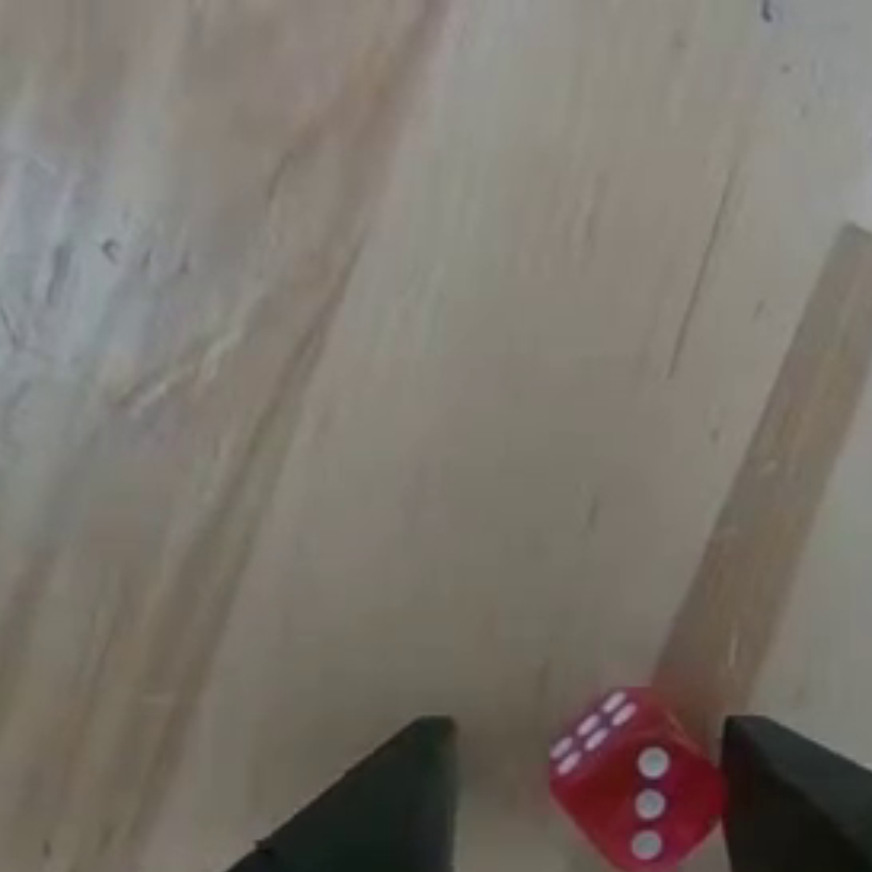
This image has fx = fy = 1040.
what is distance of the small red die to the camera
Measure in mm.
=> around 105 millimeters
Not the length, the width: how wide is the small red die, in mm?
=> around 18 millimeters
